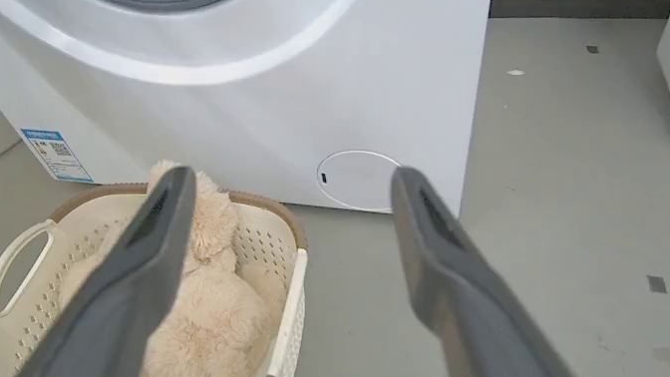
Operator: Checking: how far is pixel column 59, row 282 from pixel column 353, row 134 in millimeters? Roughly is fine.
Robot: 360 mm
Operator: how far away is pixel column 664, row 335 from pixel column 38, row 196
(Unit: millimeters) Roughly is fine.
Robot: 858 mm
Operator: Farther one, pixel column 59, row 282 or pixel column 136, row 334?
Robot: pixel column 59, row 282
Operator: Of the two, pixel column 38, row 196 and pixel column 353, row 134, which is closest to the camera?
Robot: pixel column 353, row 134
